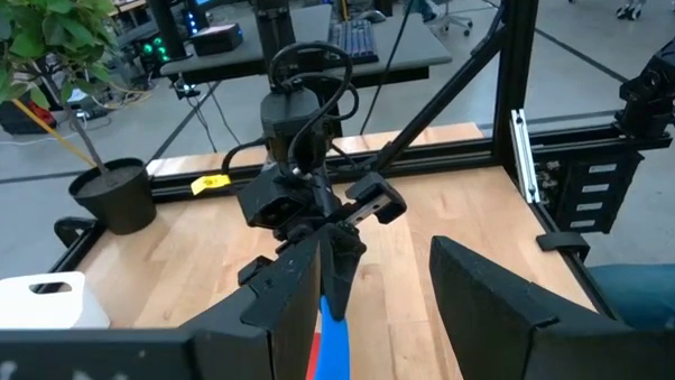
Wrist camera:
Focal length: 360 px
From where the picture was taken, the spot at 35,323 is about 48.1 centimetres away.
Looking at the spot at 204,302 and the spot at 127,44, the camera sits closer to the spot at 204,302.
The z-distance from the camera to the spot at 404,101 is 287.8 centimetres.
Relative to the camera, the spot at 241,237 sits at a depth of 59.8 centimetres.
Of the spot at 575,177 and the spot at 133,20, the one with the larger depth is the spot at 133,20.
